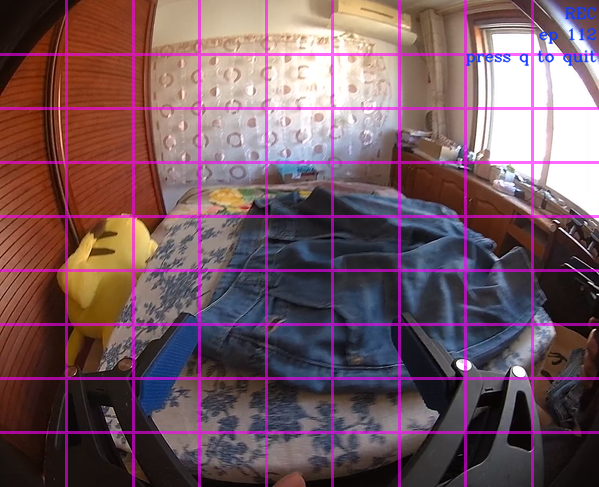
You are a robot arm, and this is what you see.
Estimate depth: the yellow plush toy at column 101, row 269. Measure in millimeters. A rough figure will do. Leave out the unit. 424
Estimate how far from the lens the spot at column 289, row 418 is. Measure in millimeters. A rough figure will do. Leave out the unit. 155
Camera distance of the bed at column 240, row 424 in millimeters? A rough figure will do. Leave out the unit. 148
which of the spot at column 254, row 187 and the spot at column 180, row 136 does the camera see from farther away spot at column 180, row 136
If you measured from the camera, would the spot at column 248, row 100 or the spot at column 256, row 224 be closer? spot at column 256, row 224
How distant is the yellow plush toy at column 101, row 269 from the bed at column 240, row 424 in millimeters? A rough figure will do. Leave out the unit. 520
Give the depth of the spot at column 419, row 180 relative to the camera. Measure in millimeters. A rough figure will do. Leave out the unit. 1657
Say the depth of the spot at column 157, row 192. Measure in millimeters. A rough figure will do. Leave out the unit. 1077
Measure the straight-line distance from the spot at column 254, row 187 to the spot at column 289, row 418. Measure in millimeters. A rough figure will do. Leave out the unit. 1301
